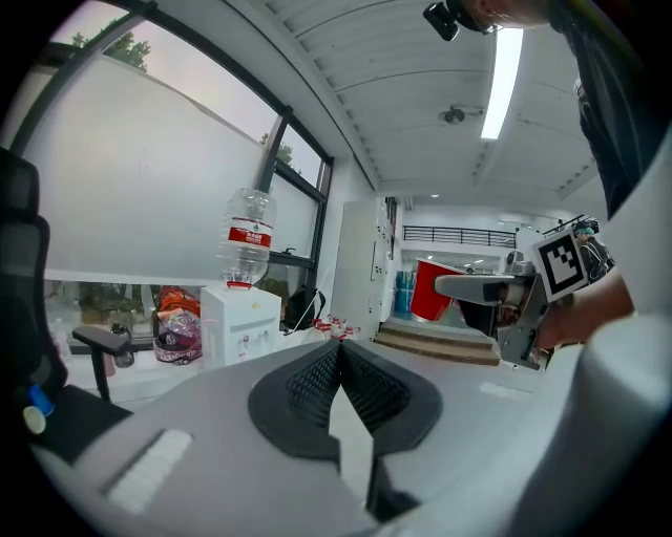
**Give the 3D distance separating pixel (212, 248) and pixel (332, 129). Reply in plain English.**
It comes to 172 centimeters.

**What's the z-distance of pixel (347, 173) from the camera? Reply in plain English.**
Pixel (347, 173) sits about 183 centimeters away.

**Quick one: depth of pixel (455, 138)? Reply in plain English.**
I'd say 139 centimeters.

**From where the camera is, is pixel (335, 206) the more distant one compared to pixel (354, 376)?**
Yep.

